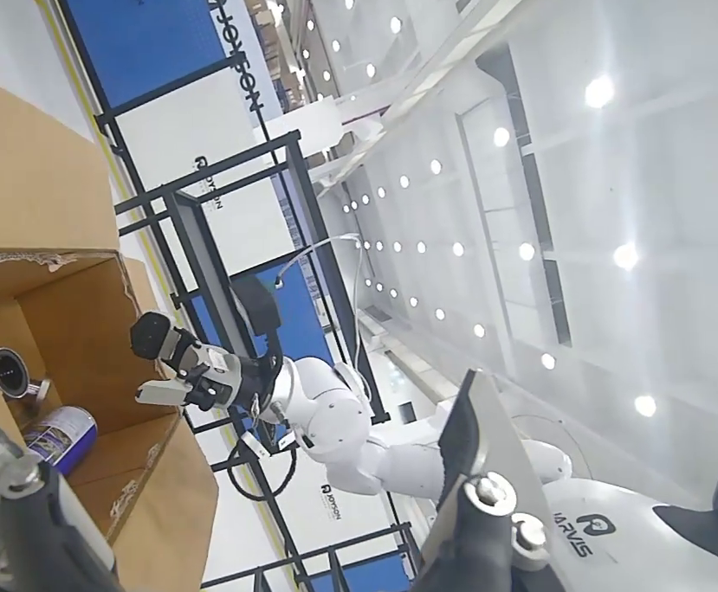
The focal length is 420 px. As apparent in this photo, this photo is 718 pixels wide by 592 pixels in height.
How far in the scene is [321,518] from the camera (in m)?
3.57

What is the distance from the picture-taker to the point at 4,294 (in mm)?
412

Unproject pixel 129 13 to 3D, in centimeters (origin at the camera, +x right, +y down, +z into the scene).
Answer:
(-155.3, -197.4, 278.7)

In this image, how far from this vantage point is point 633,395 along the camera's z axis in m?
5.01

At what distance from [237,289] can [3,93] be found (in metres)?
0.24

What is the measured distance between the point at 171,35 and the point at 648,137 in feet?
13.81

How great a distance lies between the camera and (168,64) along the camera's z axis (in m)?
2.89

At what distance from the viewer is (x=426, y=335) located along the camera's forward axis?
7.10 meters

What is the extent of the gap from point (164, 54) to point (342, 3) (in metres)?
4.00

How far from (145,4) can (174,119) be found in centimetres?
76.0

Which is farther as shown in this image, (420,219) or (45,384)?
(420,219)

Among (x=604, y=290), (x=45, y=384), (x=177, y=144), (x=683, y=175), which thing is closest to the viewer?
(x=45, y=384)

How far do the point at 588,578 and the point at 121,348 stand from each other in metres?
0.57

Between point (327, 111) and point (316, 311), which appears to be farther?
point (327, 111)

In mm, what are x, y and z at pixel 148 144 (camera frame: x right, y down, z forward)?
(-1509, -1127, 2921)

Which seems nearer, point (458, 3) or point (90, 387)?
point (90, 387)

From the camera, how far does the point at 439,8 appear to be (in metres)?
4.88

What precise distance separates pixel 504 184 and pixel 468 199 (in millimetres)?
522

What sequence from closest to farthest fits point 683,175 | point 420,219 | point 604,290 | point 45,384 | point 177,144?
1. point 45,384
2. point 177,144
3. point 683,175
4. point 604,290
5. point 420,219

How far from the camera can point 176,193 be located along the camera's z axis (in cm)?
102.3

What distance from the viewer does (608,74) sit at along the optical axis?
456.2 cm

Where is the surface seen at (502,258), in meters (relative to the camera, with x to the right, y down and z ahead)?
(1.789, -0.454, 5.855)

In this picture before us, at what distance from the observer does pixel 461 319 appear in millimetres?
6697
